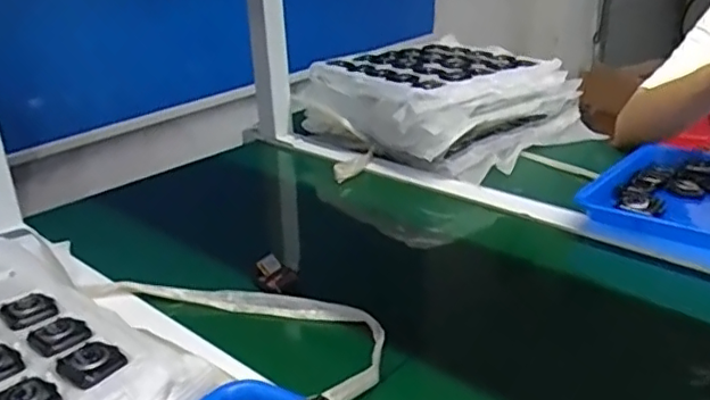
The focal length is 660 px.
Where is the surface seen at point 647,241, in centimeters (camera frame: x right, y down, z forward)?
(31.2, 4.4, 70.0)

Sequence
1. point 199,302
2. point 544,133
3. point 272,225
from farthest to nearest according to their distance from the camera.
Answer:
point 272,225, point 544,133, point 199,302

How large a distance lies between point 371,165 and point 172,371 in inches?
20.17

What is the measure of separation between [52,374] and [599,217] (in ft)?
1.81

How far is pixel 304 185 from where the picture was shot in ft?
3.56

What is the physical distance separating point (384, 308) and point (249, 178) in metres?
0.36

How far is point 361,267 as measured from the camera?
1187 mm

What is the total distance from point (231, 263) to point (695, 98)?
0.71 m

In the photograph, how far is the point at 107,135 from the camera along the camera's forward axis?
153.5 cm

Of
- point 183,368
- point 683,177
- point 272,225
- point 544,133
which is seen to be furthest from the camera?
point 272,225

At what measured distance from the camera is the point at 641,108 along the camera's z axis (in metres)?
0.90

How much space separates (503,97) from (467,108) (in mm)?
84

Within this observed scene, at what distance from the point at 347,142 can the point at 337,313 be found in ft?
1.42

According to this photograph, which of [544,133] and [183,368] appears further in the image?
[544,133]

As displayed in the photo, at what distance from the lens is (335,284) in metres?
1.18

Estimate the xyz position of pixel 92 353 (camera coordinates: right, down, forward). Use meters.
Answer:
(-0.186, 0.109, 0.466)

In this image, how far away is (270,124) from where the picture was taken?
3.360ft

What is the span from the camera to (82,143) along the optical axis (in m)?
1.49

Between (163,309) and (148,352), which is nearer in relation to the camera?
(148,352)

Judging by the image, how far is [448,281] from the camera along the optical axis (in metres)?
1.19

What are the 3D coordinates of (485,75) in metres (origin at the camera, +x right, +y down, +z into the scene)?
(0.180, -0.172, 0.907)

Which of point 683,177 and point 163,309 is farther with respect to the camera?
point 683,177

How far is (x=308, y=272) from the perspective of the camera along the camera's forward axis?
114.9 centimetres
